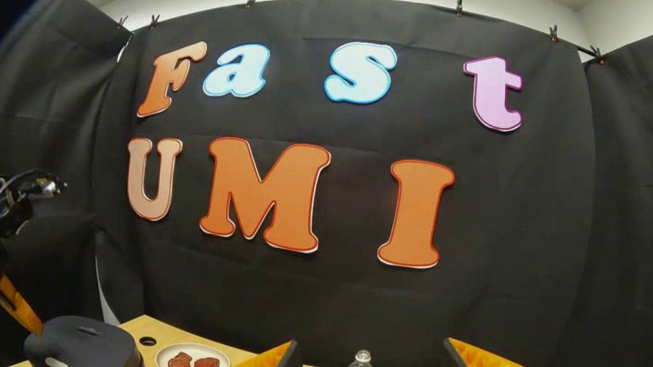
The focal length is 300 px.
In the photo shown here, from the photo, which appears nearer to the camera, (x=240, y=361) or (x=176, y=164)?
(x=240, y=361)

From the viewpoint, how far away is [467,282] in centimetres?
66.0

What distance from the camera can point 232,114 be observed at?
815mm

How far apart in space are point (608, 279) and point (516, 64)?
833 mm

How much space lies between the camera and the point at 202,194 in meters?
0.803

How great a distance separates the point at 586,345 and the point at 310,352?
0.834 m

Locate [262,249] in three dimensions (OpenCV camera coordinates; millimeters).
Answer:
(-177, 198, 761)

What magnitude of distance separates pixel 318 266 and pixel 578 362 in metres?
0.858

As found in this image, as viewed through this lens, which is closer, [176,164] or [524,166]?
[524,166]

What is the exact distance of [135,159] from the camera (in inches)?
33.45

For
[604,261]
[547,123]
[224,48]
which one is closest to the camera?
[604,261]

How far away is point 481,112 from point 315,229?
603 millimetres

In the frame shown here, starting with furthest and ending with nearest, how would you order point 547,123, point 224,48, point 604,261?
point 224,48
point 547,123
point 604,261

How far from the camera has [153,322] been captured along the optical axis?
2.524ft

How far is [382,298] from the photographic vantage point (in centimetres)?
69.3

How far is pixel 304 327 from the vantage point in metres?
0.717

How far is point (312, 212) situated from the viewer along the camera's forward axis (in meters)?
0.748

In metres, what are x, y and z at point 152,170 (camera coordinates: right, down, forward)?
(-0.586, -0.067, 0.842)

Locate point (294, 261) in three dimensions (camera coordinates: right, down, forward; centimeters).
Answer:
(-8.8, 23.0, 74.3)

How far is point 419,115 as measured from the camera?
74.7cm

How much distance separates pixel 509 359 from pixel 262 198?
920 mm

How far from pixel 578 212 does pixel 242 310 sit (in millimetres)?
1079
